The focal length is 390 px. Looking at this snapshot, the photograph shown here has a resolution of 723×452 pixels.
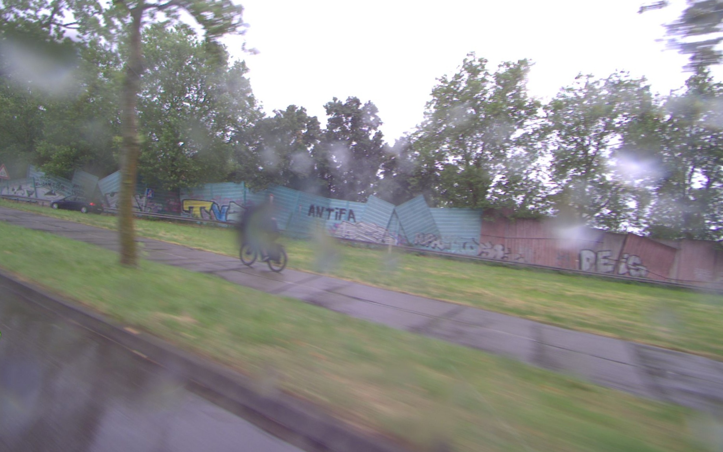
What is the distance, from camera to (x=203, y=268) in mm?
9629

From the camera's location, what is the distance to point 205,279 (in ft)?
26.3

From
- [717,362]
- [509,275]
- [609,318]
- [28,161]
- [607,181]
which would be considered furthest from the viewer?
[28,161]

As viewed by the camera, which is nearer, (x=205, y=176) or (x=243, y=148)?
(x=205, y=176)

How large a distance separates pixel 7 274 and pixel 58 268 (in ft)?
2.09

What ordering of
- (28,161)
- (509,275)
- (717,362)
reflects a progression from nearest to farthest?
(717,362) → (509,275) → (28,161)

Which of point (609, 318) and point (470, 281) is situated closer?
point (609, 318)

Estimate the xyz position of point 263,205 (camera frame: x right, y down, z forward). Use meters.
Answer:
(-9.43, -1.88, 37.47)

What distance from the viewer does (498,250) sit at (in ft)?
117

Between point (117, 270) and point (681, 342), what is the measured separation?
11.3 meters

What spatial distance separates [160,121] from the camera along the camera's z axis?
119ft

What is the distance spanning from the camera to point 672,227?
36029 millimetres

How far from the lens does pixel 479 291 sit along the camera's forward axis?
1242 centimetres

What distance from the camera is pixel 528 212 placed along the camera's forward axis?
35.2m

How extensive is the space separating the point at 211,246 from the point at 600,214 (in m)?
37.1

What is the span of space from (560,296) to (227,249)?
12780 mm

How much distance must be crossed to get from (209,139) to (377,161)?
1726 centimetres

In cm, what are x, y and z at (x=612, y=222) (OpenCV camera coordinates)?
(2570, -36, 3962)

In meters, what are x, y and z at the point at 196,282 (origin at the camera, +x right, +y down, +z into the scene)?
(-3.18, 1.05, 7.50)

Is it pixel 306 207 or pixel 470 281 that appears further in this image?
pixel 306 207

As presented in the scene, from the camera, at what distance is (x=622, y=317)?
10.7 m

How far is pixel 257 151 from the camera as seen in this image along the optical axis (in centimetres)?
3845

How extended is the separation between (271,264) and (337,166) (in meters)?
33.4
